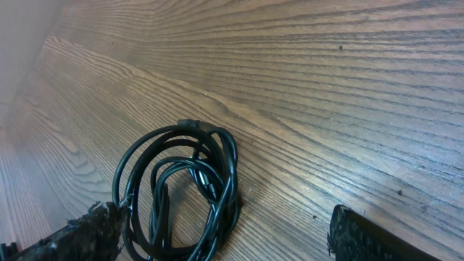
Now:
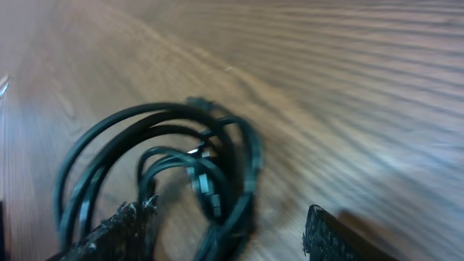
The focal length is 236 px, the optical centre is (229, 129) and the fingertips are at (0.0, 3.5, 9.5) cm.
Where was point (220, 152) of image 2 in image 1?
[209, 155]
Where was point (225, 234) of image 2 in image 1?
[222, 205]
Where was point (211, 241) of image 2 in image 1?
[213, 212]
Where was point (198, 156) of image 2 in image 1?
[195, 159]
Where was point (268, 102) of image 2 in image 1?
[238, 114]
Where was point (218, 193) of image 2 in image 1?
[212, 182]
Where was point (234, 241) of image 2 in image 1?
[229, 209]
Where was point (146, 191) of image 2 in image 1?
[158, 194]
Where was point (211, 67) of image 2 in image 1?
[192, 94]
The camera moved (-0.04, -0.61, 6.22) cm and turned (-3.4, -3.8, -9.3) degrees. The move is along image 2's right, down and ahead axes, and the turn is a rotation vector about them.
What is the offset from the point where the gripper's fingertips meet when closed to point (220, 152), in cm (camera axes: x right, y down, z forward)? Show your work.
Same point in image 1: (209, 155)
Lens distortion: small
Corrected for the turn = (209, 155) rotated by (3.4, 3.8, 9.3) degrees = (222, 139)
Shift in y = 139 - 152 = -13 px
Pixels from centre = 139 - 129 = 10 px
Depth = (focal length · move down - pixels from centre · move ahead) / shift = (236 · (-0.61) - 10 · 6.22) / (-13) = (-143.96 - 62.2) / (-13) = -206.16 / (-13) = 15.9 cm
Right of the camera = (x - centre x) · depth / focal length = (220 - 229) · 15.9 / 236 = -0.6 cm
Down from the camera = (y - centre y) · depth / focal length = (152 - 129) · 15.9 / 236 = 1.5 cm
Offset = (right, down, depth) - fingertips = (-0.6, 1.5, 15.9) - (0.0, 3.5, 9.5) = (-0.6, -2.0, 6.4) cm
Between the fingers? no
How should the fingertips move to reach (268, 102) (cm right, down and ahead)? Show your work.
Same point in image 1: (238, 114)
Lens distortion: small
Corrected for the turn = (238, 114) rotated by (3.4, 3.8, 9.3) degrees = (257, 103)
Shift in x = 257 - 268 = -11 px
Pixels from centre = 257 - 229 = 28 px
Depth = (focal length · move right - pixels from centre · move ahead) / shift = (236 · (-0.04) - 28 · 6.22) / (-11) = (-9.44 - 174.16) / (-11) = -183.6 / (-11) = 16.7 cm
Right of the camera = (x - centre x) · depth / focal length = (268 - 229) · 16.7 / 236 = 2.8 cm
Down from the camera = (y - centre y) · depth / focal length = (102 - 129) · 16.7 / 236 = -1.9 cm
Offset = (right, down, depth) - fingertips = (2.8, -1.9, 16.7) - (0.0, 3.5, 9.5) = (2.8, -5.4, 7.2) cm
Between the fingers? no
